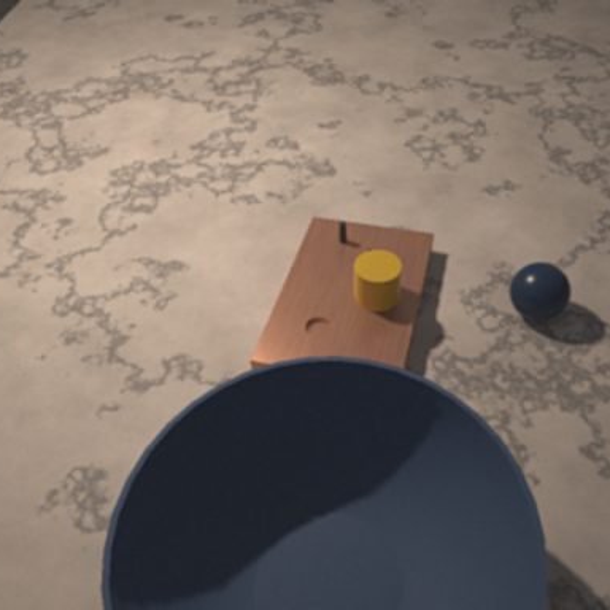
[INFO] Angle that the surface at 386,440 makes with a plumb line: 38°
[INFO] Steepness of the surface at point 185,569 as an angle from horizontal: 48°
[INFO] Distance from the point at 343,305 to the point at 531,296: 0.122 meters
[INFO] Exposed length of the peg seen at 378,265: 0.027 meters
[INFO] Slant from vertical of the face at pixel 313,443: 42°
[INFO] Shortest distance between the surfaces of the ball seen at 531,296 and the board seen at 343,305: 0.058 meters
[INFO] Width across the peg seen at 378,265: 0.031 meters
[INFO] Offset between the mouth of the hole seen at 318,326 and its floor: 0.003 meters
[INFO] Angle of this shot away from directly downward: 44°
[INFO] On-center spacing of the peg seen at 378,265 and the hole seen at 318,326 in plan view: 0.048 meters
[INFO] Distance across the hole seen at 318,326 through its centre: 0.017 meters
